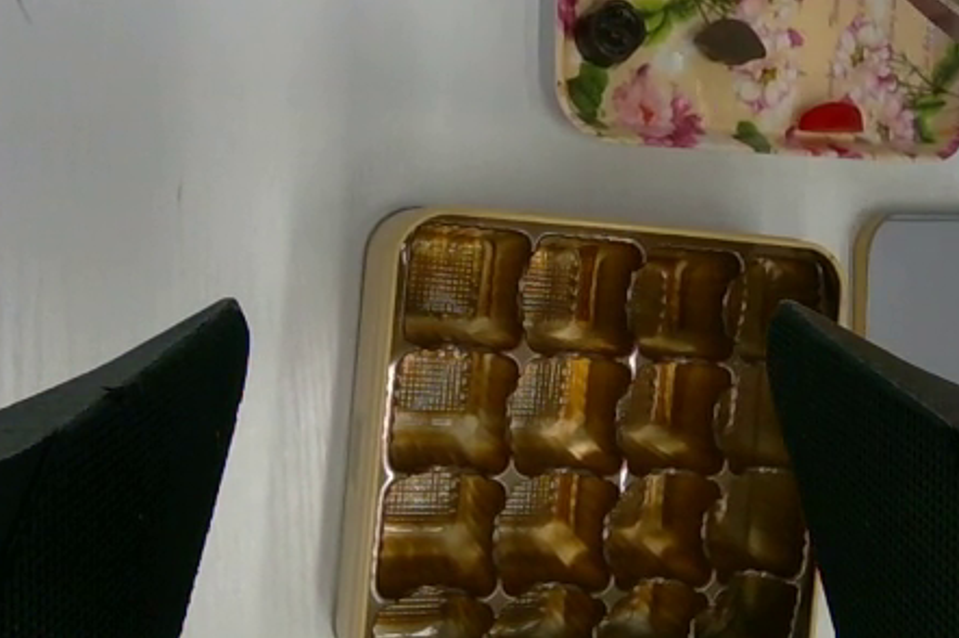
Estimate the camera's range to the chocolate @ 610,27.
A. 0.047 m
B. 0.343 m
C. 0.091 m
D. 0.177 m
B.
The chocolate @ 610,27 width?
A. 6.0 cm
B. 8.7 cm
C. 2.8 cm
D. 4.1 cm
C.
